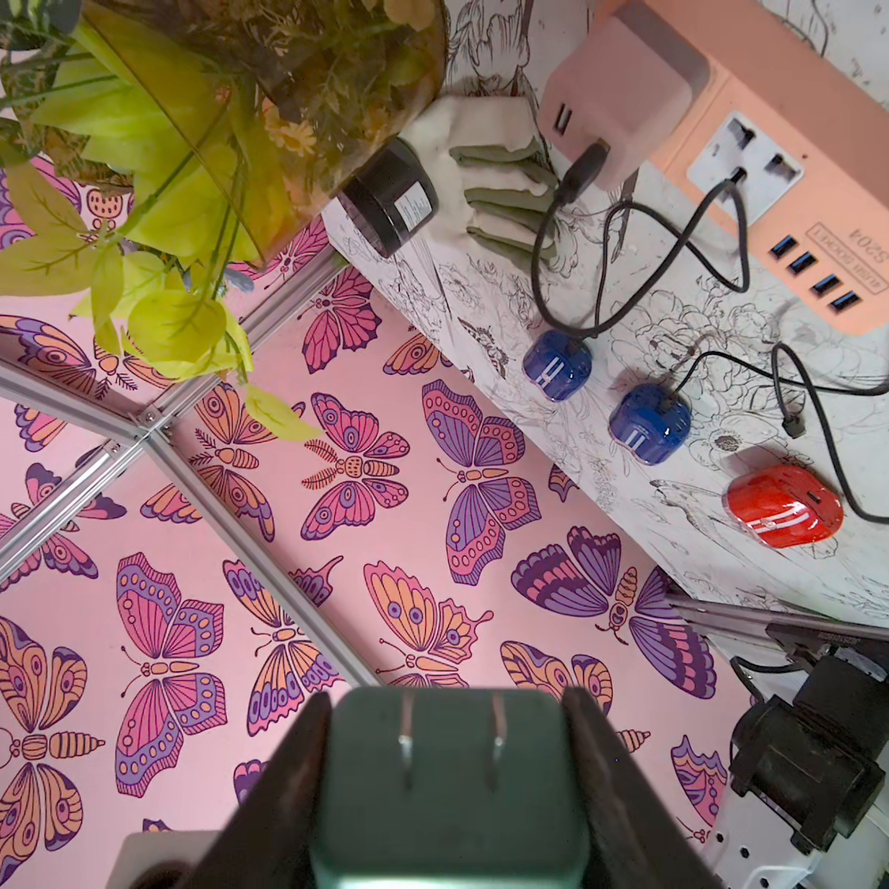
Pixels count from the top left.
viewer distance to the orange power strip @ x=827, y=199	18 cm
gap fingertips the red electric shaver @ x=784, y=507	32 cm
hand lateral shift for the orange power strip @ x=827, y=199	13 cm right
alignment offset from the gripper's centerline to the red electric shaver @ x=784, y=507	22 cm right; 10 cm down
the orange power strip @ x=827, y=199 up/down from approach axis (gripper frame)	8 cm up
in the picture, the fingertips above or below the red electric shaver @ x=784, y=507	below
